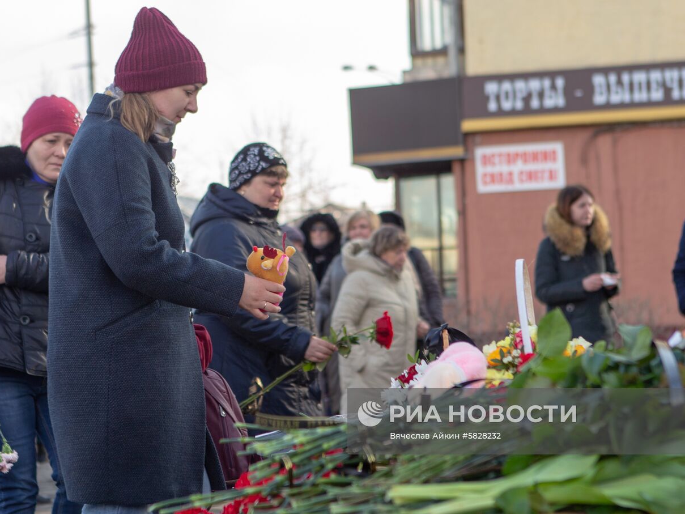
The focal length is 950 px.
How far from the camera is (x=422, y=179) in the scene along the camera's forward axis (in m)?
16.5

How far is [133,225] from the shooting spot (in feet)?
8.06

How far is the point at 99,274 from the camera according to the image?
8.30 ft

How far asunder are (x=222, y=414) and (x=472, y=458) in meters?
1.32

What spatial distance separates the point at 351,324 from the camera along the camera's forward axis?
6.39 meters

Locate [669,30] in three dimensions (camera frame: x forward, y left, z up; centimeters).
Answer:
(1486, -513, 356)

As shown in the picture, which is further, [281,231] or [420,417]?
[281,231]

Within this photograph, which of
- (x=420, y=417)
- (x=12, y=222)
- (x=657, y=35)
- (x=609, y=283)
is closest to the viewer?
(x=420, y=417)

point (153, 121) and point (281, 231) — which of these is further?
point (281, 231)

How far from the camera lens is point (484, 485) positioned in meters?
1.60

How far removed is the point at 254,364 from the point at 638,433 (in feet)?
8.61

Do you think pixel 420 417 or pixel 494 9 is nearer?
pixel 420 417

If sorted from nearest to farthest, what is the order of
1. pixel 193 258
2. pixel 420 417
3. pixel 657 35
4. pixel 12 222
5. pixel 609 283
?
1. pixel 420 417
2. pixel 193 258
3. pixel 12 222
4. pixel 609 283
5. pixel 657 35

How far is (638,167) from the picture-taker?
49.4 feet

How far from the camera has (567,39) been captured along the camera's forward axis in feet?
49.7

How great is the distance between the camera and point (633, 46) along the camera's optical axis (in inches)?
588

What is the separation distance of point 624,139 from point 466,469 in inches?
557

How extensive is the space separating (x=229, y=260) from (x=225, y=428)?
3.94 ft

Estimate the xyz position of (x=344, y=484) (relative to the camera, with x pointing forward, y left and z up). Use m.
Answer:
(1.80, 0.00, -0.43)

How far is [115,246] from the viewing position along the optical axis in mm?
2439

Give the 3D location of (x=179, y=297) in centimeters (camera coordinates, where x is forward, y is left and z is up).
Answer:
(252, 43, -11)

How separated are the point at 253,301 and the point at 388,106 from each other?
12915mm

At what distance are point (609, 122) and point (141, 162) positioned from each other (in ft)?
43.7
